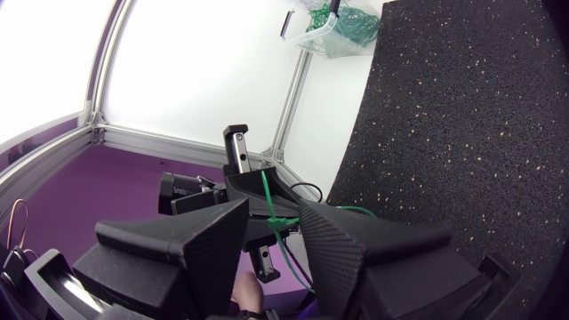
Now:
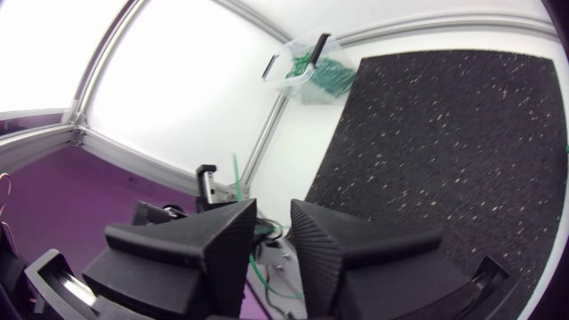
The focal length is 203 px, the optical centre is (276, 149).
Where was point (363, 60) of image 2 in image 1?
[385, 5]
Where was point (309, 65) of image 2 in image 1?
[331, 14]
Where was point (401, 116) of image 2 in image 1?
[436, 63]
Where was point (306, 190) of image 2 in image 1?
[343, 149]
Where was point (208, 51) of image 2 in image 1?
[217, 19]
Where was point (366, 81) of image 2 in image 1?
[393, 27]
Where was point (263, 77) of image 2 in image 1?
[282, 36]
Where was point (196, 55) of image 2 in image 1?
[206, 26]
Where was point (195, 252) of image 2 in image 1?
on the gripper
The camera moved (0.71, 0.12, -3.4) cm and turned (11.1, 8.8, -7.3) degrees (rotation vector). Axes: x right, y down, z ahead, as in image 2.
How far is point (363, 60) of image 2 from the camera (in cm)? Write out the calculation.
Match in image 1: (385, 5)
Lens distortion: too large to triangulate
Estimated depth ≈ 53.5 cm
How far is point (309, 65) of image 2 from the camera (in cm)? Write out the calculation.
Match in image 1: (331, 14)
Lens distortion: too large to triangulate
Estimated depth ≈ 44.2 cm
